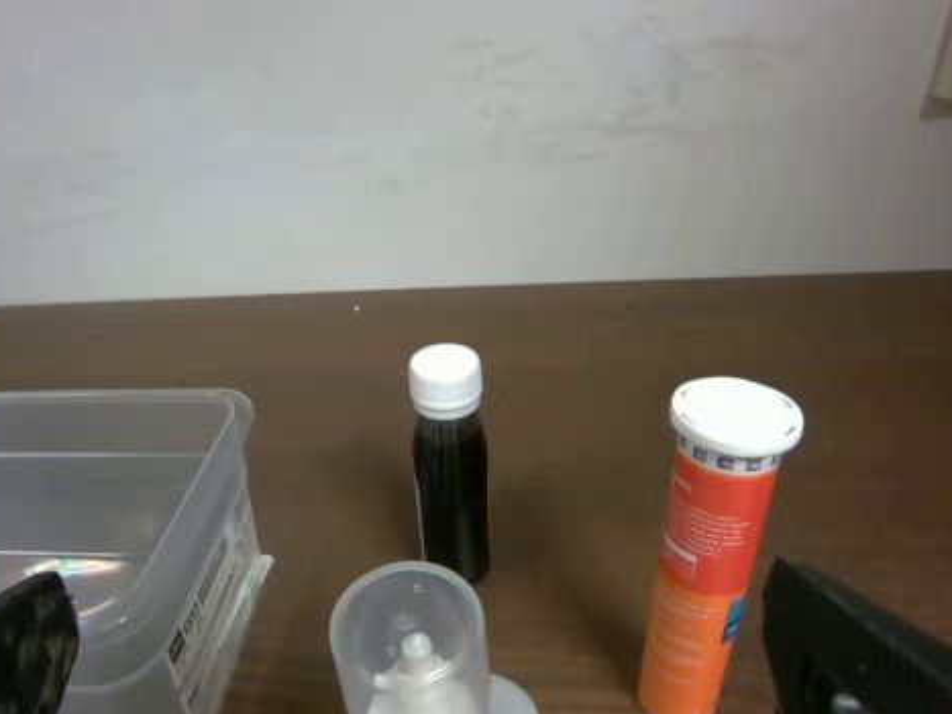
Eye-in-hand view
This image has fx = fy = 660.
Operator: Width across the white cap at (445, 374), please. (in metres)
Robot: I'd put it at 0.03 m.
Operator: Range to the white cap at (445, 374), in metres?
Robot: The white cap at (445, 374) sits about 0.27 m away.
